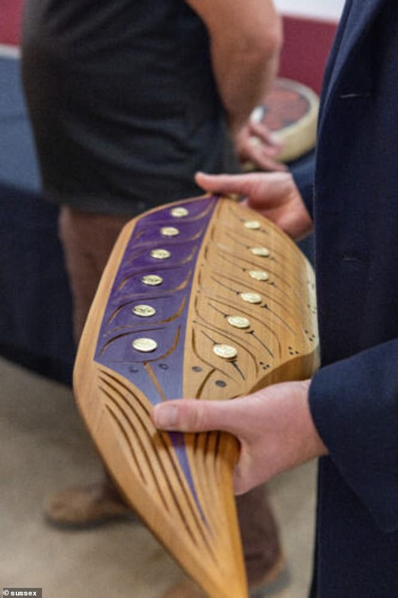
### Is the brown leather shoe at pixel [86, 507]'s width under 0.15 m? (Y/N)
Y

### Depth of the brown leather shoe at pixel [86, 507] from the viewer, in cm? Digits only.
355.5

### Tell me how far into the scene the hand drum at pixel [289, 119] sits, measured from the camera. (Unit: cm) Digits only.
384.1

